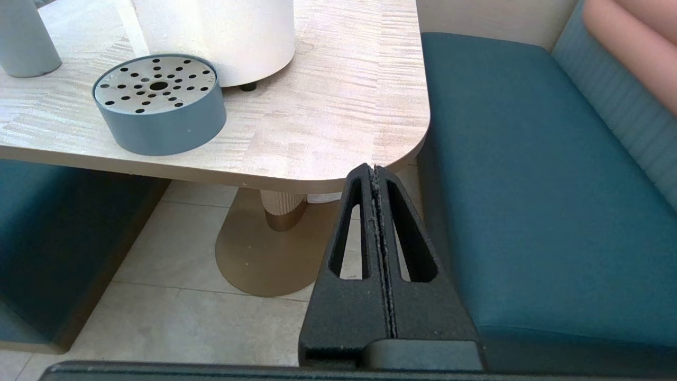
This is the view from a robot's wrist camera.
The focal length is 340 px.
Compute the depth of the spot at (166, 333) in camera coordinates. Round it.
It's about 36 in away.
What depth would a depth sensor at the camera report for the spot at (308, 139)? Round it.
About 15 in from the camera.
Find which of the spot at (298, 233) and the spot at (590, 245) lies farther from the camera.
The spot at (298, 233) is the more distant one.
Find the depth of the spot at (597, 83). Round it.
46 in or so.
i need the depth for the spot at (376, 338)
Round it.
Depth: 3 in.
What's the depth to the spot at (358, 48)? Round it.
The spot at (358, 48) sits about 21 in away.
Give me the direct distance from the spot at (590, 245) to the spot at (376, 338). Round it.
Straight line: 31 in.
